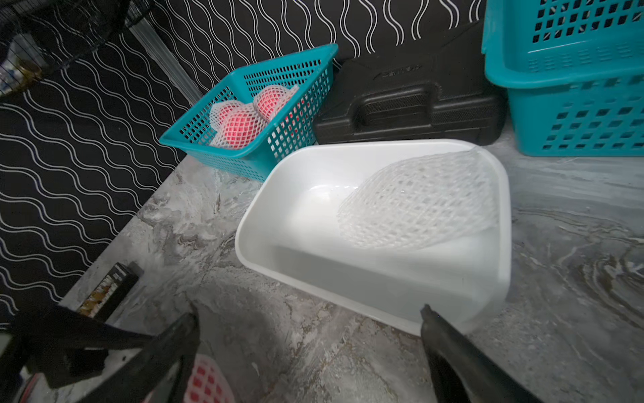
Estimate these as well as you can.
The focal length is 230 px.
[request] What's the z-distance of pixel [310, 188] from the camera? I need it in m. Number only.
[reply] 0.338
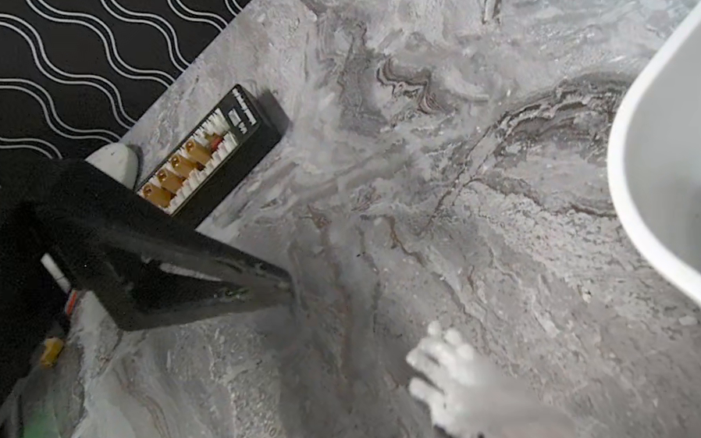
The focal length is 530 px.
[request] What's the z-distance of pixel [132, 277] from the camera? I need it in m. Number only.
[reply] 0.212
